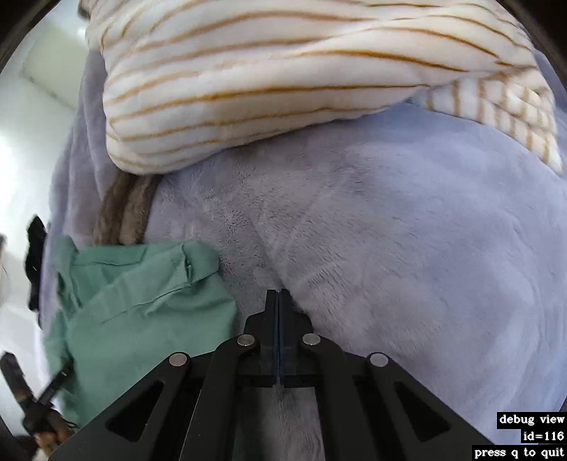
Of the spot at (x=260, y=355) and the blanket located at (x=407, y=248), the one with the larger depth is the blanket located at (x=407, y=248).
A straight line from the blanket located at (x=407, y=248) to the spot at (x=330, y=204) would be 5 centimetres long.
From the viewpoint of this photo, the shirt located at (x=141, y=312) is 13 centimetres away.
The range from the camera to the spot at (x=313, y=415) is 8 centimetres.
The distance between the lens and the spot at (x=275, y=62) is 9 centimetres.
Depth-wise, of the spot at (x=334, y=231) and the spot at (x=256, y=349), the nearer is the spot at (x=256, y=349).
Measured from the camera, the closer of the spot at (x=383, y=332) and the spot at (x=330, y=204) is the spot at (x=383, y=332).
